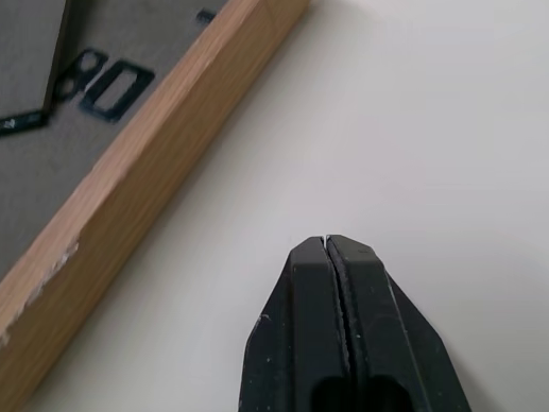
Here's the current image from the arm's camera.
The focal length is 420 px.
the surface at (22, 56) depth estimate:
0.141 m
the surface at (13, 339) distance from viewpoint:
0.086 m
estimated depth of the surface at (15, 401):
0.091 m
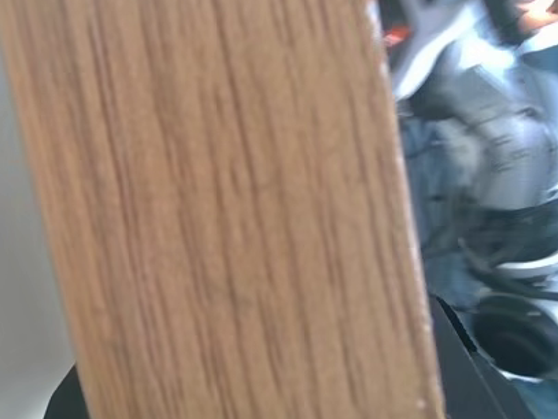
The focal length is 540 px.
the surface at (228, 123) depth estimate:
0.056 m
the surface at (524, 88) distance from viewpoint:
0.294 m
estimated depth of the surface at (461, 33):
0.232 m
